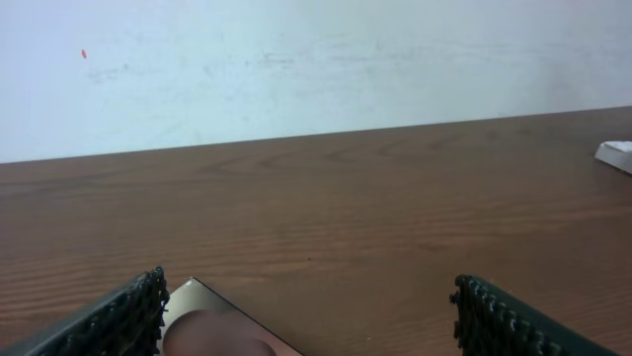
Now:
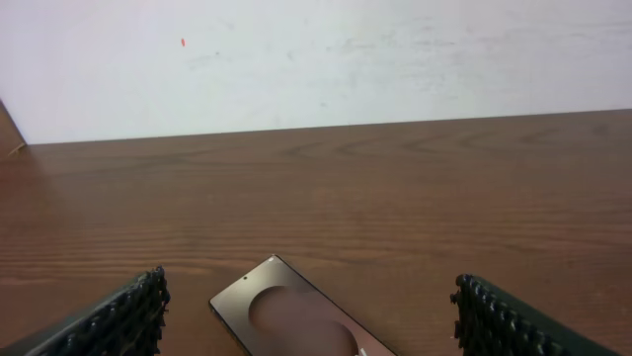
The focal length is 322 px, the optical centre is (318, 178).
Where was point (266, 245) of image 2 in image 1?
[184, 268]
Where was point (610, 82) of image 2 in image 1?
[496, 95]
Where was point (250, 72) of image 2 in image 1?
[164, 86]
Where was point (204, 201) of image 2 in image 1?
[114, 226]
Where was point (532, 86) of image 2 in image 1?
[437, 98]
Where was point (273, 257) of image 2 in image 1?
[190, 280]
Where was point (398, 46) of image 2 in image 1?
[315, 61]
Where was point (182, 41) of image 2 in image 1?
[82, 52]
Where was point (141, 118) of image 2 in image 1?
[35, 137]
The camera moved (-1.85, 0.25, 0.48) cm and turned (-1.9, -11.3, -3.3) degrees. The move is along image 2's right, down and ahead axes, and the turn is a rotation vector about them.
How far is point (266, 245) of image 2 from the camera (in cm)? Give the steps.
In image 1: (184, 268)
Lens distortion: small
Corrected for the turn = (184, 268) rotated by (1.9, 11.3, 3.3) degrees = (250, 246)
Parallax in x = 250 − 266 = -16 px
Pixels from centre = 250 − 318 = -68 px
Depth = (focal length × move right − pixels from centre × move ahead) ÷ parallax = (322 × (-1.85) − (-68) × 0.48) ÷ (-16) = (-595.7 − (-32.64)) ÷ (-16) = -563.06 ÷ (-16) = 35.2 cm
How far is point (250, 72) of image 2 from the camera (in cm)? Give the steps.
In image 1: (164, 86)
Lens distortion: small
Corrected for the turn = (164, 86) rotated by (1.9, 11.3, 3.3) degrees = (240, 75)
Parallax in x = 240 − 250 = -10 px
Pixels from centre = 240 − 318 = -78 px
Depth = (focal length × move right − pixels from centre × move ahead) ÷ parallax = (322 × (-1.85) − (-78) × 0.48) ÷ (-10) = (-595.7 − (-37.44)) ÷ (-10) = -558.26 ÷ (-10) = 55.8 cm
